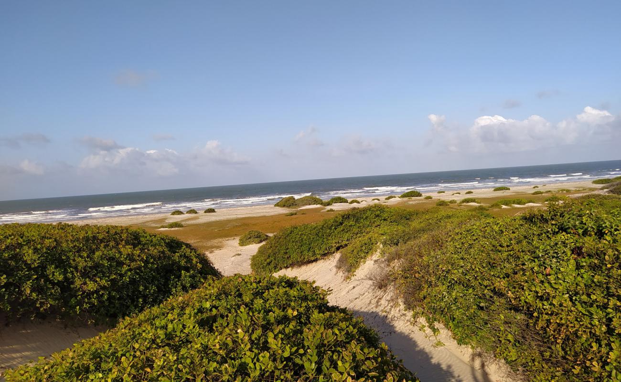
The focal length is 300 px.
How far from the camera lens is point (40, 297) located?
18.1 ft

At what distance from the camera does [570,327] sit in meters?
3.87

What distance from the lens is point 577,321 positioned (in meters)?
3.83

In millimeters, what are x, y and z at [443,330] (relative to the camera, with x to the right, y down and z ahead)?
(2727, 2864, 6176)

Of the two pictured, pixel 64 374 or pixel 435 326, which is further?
pixel 435 326

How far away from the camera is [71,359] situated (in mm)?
3156

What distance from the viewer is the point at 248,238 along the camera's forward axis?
71.2 ft

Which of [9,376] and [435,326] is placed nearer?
[9,376]

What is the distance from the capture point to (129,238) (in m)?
7.83

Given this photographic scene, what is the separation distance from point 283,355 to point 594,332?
12.6 feet

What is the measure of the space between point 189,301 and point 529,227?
5.89 m

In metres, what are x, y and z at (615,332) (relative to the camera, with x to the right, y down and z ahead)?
(3.49, 1.62, 3.43)

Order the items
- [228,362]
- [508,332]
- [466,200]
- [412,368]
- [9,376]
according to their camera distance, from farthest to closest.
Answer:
[466,200], [412,368], [508,332], [9,376], [228,362]

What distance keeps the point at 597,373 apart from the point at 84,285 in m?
8.19

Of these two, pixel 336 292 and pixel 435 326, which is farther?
pixel 336 292

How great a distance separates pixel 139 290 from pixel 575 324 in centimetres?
758

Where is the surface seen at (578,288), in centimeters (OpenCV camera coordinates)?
(355, 129, 398)

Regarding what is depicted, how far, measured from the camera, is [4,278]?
5.25 metres

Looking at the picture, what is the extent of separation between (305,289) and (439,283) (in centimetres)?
333

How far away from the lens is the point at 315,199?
51.3m

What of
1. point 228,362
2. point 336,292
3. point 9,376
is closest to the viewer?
point 228,362

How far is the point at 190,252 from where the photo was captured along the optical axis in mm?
8203

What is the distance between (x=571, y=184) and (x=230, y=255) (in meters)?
68.3
